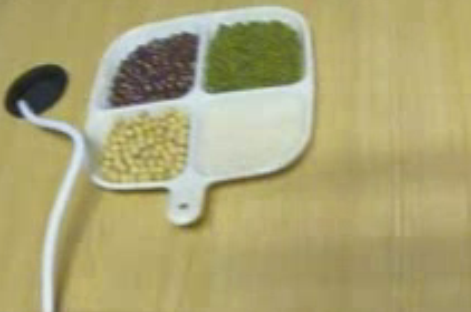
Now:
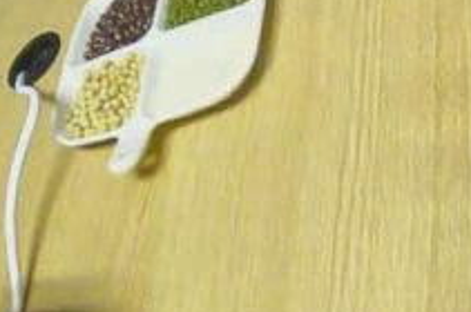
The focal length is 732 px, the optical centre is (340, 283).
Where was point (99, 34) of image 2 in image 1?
[124, 81]
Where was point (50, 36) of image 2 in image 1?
[53, 70]
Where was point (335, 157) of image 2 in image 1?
[381, 231]
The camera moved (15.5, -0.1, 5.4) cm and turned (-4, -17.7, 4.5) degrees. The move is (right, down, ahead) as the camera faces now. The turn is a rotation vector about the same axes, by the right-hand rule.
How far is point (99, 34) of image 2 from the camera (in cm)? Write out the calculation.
Match in image 1: (124, 81)
Lens distortion: too large to triangulate
Depth ≈ 46.9 cm
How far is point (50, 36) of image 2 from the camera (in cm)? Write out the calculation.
Match in image 1: (53, 70)
Lens distortion: too large to triangulate
Depth ≈ 52.4 cm
